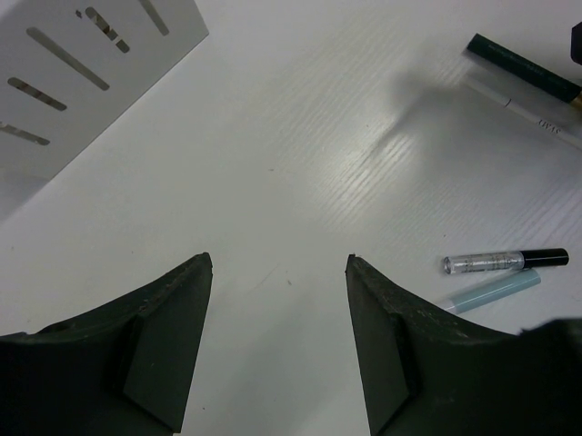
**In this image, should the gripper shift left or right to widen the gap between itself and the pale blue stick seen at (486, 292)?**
left

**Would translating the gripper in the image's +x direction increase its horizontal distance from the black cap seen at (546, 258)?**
no

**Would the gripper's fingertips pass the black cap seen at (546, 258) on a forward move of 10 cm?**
yes

